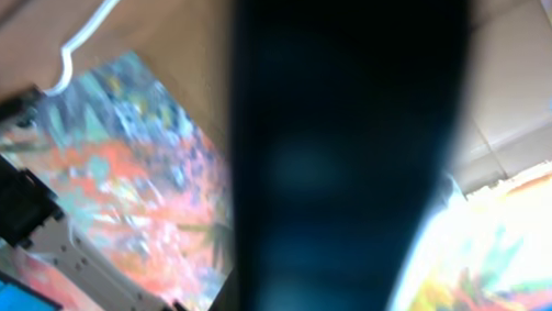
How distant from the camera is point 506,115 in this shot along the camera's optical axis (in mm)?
883

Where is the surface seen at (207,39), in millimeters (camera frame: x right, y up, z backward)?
(-175, 299, -904)

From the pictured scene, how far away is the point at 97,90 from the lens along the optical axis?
1.017 metres

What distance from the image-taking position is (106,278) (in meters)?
0.448

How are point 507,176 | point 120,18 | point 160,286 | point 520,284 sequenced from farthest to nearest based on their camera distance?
1. point 160,286
2. point 520,284
3. point 507,176
4. point 120,18

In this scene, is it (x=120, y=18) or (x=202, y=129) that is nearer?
(x=120, y=18)

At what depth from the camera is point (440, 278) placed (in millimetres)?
1148

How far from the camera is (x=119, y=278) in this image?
0.456m

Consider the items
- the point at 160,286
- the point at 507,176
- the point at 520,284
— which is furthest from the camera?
the point at 160,286

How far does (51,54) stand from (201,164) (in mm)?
678

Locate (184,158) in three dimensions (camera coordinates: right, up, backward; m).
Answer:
(-0.286, -0.010, -1.110)

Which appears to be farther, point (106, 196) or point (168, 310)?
point (106, 196)

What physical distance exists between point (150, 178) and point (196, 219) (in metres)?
0.209

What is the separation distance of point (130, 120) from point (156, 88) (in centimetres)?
14.3

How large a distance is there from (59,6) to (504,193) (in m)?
1.073

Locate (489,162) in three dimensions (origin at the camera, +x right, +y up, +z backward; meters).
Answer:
(0.554, -0.017, -0.943)

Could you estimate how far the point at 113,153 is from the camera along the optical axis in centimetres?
112.6

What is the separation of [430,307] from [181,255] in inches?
34.48

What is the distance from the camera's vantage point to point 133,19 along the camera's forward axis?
0.613m

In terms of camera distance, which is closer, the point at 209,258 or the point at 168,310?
the point at 168,310

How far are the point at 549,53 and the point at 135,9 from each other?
0.865 meters

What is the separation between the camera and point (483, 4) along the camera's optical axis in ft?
2.580

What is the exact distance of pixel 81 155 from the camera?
1140 mm
